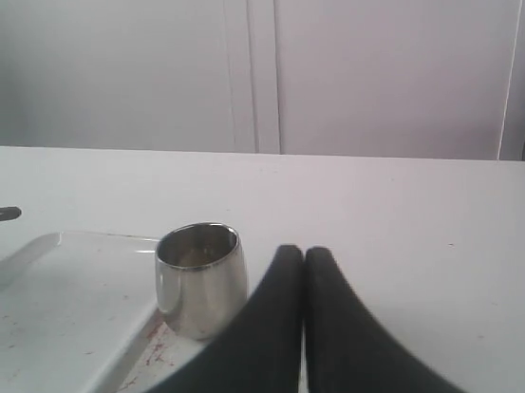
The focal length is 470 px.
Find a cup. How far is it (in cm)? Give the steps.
Position in the image: (201, 273)
Edge pixels: (156, 287), (246, 274)
Apparent size = √((246 − 156)² + (287 − 274)²) = 91 px
Physical size ≈ 7.2 cm
Depth = focal length × physical size / apparent size = 470 × 7.2 / 91 = 37.2 cm
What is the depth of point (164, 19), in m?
1.065
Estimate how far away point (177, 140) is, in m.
1.175
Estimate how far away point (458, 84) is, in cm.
100.5
